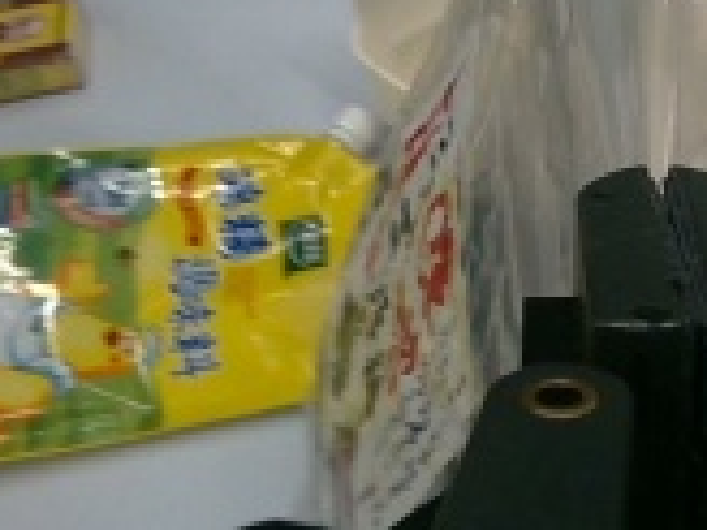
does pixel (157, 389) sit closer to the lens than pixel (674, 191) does No.
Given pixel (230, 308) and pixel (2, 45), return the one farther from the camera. pixel (2, 45)
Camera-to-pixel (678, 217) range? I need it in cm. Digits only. 9.9
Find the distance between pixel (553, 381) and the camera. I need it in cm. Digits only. 7.2
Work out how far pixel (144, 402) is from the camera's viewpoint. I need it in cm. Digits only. 38.6
